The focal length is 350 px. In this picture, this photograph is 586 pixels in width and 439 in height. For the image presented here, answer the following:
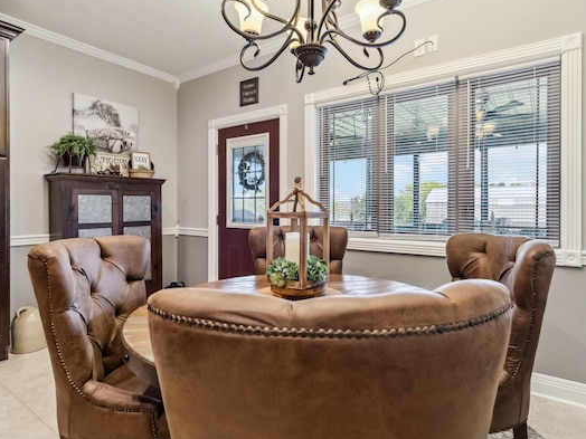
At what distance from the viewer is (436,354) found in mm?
531

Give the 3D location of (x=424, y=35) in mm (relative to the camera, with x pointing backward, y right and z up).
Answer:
(-2638, 1005, 1406)

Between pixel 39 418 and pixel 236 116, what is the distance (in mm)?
3026

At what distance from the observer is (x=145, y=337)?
125 cm

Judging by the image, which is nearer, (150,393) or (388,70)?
(150,393)

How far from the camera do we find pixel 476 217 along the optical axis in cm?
244

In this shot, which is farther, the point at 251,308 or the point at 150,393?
the point at 150,393

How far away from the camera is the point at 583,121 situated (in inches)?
79.7

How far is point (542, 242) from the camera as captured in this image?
46.2 inches

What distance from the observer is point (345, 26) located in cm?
309

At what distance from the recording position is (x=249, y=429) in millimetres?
571

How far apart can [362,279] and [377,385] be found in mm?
1561

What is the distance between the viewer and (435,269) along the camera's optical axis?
2.57 m

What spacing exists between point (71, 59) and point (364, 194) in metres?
3.20

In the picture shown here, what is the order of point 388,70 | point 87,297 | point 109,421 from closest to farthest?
point 109,421 → point 87,297 → point 388,70

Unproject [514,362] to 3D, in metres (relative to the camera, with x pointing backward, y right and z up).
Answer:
(-1.17, 0.77, -0.50)

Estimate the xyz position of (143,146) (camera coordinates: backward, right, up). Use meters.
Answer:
(-4.23, -1.73, 0.84)

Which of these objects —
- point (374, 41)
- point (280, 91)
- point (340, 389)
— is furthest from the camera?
point (280, 91)

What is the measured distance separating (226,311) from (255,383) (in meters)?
0.12

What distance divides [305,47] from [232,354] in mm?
1504

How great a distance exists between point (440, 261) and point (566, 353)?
934 mm

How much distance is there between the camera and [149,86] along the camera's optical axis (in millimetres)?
4313
